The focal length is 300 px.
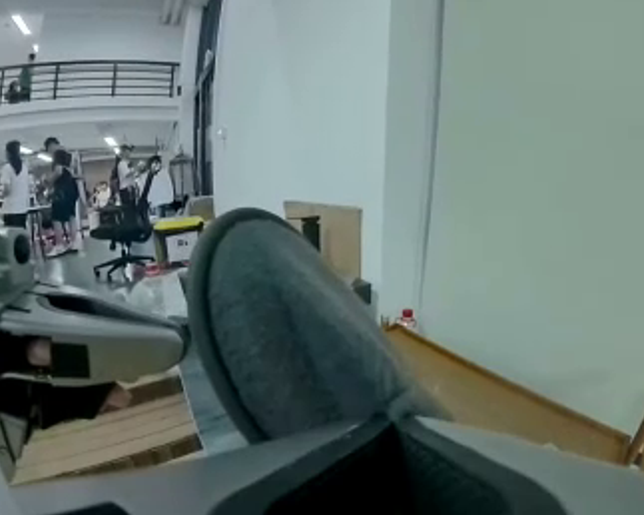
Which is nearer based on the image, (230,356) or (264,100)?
(230,356)

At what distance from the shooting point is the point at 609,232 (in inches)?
17.72

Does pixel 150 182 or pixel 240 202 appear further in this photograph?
pixel 150 182

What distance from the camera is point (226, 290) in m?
0.13

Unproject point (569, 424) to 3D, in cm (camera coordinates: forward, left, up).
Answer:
(39.4, -44.9, -31.9)

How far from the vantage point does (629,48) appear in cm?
34.7

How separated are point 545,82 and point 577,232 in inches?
14.51

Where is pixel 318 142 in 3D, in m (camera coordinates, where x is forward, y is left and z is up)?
(1.100, 0.024, 0.427)

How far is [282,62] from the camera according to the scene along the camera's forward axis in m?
1.37

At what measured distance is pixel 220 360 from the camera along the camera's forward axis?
121mm

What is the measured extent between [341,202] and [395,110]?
34.0cm

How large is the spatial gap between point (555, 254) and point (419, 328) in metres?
0.51

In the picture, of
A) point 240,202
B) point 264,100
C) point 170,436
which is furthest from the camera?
point 240,202

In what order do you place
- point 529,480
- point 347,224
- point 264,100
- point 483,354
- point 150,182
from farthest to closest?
point 150,182 → point 264,100 → point 347,224 → point 483,354 → point 529,480

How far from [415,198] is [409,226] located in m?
0.09

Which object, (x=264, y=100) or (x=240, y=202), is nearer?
(x=264, y=100)

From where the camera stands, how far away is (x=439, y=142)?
81.4 centimetres

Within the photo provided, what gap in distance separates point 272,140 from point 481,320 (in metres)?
1.28

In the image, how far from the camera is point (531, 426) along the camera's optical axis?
418 millimetres

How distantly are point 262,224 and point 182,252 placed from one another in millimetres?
2487

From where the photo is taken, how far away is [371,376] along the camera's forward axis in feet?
0.36

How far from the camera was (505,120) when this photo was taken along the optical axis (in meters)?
0.63

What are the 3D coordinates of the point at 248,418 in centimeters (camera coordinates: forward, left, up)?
(11.5, 3.2, -6.4)
